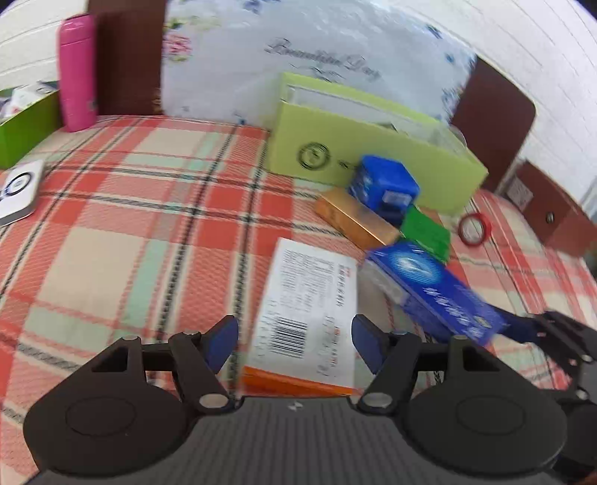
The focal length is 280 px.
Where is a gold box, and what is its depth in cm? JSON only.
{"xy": [355, 218], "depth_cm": 25.3}
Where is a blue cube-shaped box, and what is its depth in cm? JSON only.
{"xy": [384, 186], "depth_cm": 25.3}
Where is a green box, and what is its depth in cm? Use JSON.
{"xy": [427, 231], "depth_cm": 27.8}
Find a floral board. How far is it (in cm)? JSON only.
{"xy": [298, 48], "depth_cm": 32.1}
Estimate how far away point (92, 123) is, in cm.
32.8
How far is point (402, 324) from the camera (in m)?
0.21
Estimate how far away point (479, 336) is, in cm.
13.5
